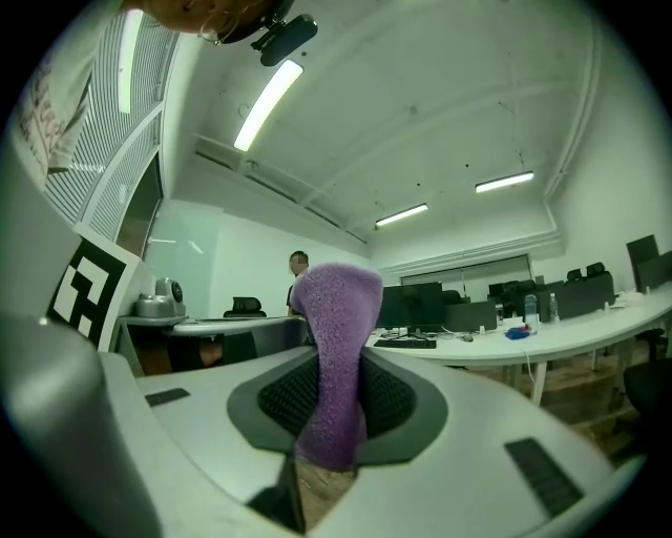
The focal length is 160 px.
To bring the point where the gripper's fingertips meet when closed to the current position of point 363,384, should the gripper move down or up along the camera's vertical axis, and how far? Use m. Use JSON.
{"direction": "down", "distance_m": 0.019}

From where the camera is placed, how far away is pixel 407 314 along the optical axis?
1.260 meters

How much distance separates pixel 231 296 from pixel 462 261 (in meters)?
4.814

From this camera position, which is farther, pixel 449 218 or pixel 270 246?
pixel 449 218

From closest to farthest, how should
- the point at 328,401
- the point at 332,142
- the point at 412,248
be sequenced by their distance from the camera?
the point at 328,401 < the point at 332,142 < the point at 412,248

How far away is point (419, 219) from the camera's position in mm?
4099

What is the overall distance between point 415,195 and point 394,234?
1527 millimetres

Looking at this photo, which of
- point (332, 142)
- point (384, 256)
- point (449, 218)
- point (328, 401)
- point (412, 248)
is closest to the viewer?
point (328, 401)

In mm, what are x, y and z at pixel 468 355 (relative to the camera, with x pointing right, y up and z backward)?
(674, -452, -629)

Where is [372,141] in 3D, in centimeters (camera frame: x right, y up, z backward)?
(53.2, 207.6, -214.5)

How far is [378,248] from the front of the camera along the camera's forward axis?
5067 mm

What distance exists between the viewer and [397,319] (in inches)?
50.83

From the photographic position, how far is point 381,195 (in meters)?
3.460

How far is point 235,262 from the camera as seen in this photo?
7.760 feet

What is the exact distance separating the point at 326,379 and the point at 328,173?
11.325 ft

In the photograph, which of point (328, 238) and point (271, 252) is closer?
point (271, 252)

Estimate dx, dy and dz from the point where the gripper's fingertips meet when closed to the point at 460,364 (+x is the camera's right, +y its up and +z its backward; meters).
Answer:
(0.645, -0.449, -0.535)

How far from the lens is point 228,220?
239.5 cm

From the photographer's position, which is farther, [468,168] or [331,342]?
[468,168]

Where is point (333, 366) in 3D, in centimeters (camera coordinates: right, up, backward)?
(-0.4, -5.7, -8.5)

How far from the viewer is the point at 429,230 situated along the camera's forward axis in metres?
3.896

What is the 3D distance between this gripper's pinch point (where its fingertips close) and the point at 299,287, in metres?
0.045

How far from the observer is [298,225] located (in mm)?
3524

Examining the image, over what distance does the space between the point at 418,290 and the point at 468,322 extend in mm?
518

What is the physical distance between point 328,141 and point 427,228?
3.283 metres

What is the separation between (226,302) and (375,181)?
3.552 metres

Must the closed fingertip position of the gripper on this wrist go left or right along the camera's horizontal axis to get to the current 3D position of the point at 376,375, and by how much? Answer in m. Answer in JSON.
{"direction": "right", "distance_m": 0.027}
